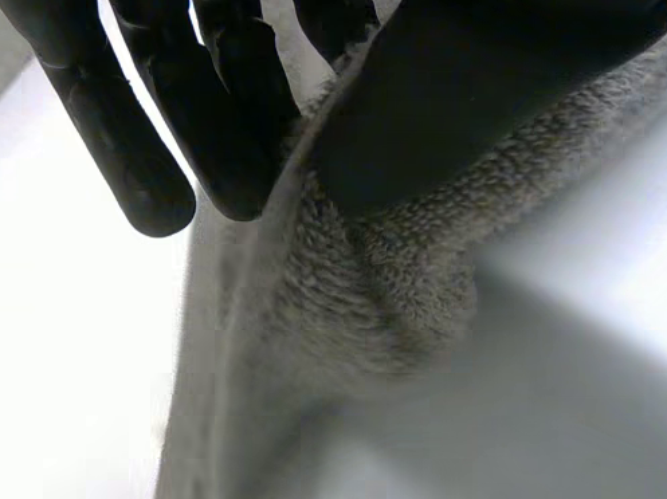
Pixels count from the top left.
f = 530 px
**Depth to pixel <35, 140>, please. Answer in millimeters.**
Seen from the camera, pixel <35, 140> lies at a depth of 462 mm.

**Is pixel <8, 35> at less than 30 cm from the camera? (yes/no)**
No

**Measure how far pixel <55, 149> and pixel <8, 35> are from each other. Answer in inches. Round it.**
Pixel <55, 149> and pixel <8, 35> are 10 in apart.

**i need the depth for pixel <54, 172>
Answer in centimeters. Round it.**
Pixel <54, 172> has a depth from the camera of 41 cm.

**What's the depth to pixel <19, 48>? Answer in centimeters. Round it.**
The range from the camera to pixel <19, 48> is 58 cm.

